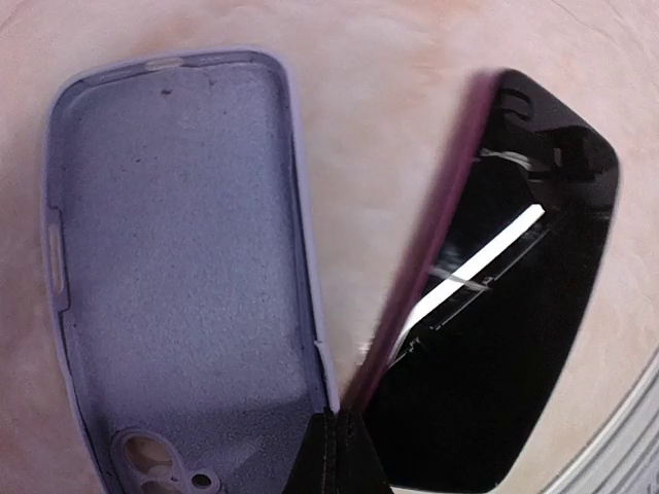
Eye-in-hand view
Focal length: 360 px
Is pixel (361, 199) at less than 8 inches from the camera?
Answer:
yes
Along the viewing direction, how far away is pixel (204, 285)? In inches, please.
Answer:
3.6
What's the 3D distance pixel (508, 236) to pixel (204, 285)? In inches, please.
Answer:
3.8
Is pixel (77, 393) nearer to the point the photo was taken from than pixel (593, 408)?
Answer:
yes
I'd like the distance from the camera to pixel (508, 236). In inches, please.
Answer:
4.4
How far away from the viewer does pixel (314, 193) sit? In inches, please.
Answer:
4.0
How far does the camera sit from pixel (258, 236)? In inches, please.
Answer:
3.8
